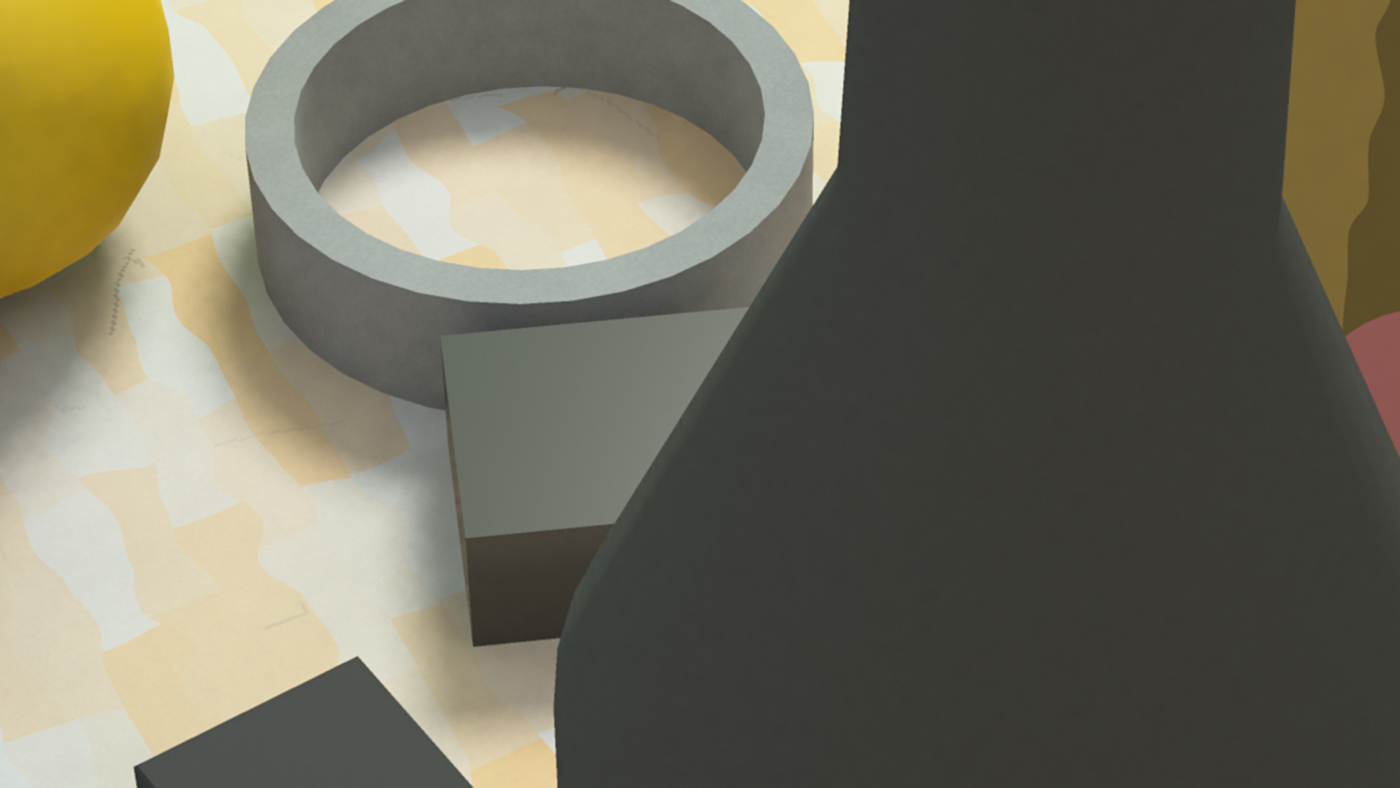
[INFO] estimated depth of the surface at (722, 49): 0.646 metres
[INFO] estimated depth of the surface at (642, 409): 0.578 metres
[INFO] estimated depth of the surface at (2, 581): 0.585 metres
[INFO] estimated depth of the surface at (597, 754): 0.303 metres
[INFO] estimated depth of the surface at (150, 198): 0.651 metres
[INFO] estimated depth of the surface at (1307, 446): 0.280 metres
